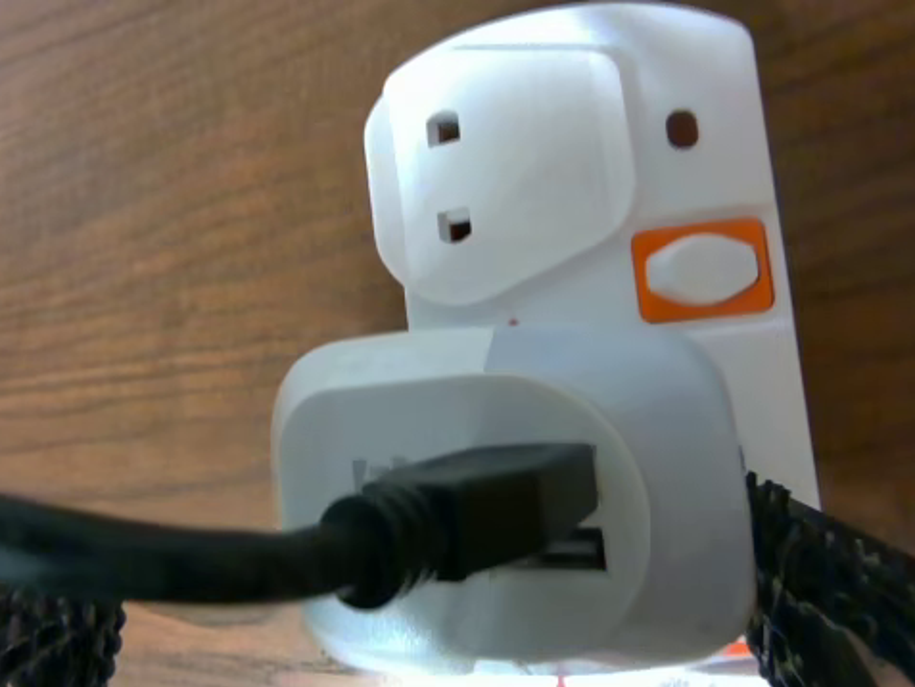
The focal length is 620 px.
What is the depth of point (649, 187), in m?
0.102
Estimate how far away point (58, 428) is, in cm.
19.9
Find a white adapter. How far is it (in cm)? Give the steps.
Pixel: (568, 165)
Edge pixels: (287, 381), (790, 311)
Size in the image = √((790 - 287)² + (381 - 311)²) = 508 px
Actual size ≈ 8.2 cm
Distance = focal length · actual size / size in the image = 620 · 8.2 / 508 = 10.0 cm
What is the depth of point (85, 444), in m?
0.194
